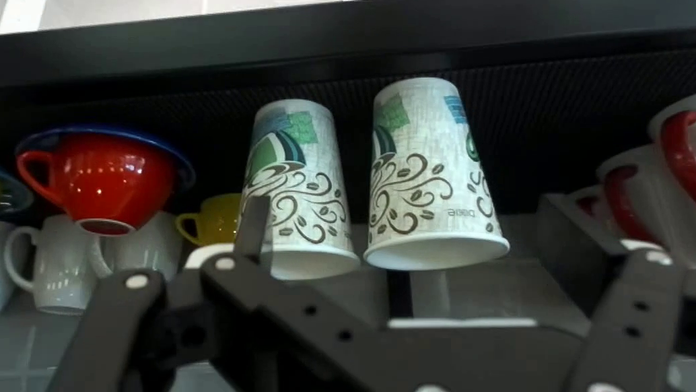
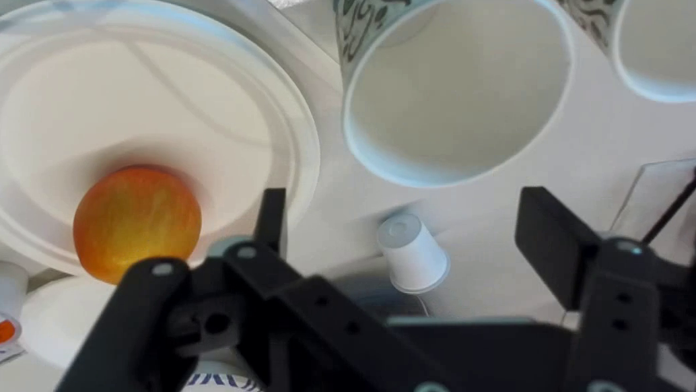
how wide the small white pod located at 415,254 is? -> 4 cm.
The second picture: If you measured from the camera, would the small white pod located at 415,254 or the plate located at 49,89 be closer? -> The plate.
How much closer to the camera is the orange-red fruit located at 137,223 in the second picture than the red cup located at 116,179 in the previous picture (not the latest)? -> 8 cm.
